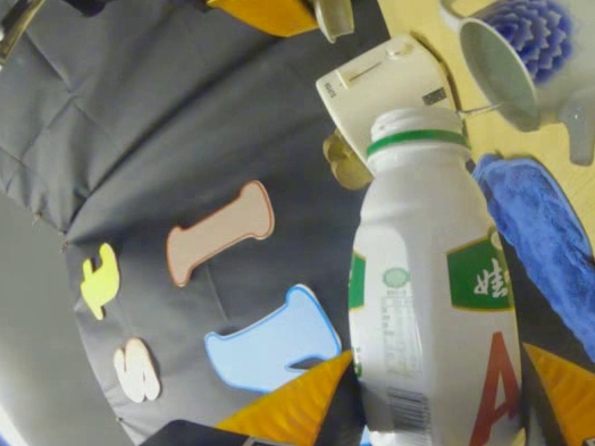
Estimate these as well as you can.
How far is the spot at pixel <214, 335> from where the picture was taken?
77.4 cm
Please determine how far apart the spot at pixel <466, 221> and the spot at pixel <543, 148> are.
26.8 cm
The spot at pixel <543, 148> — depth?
28.0 cm
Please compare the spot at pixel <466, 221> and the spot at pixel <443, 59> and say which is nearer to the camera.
the spot at pixel <466, 221>
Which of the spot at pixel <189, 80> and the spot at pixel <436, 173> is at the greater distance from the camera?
the spot at pixel <189, 80>
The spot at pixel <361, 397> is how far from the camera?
11.3 cm
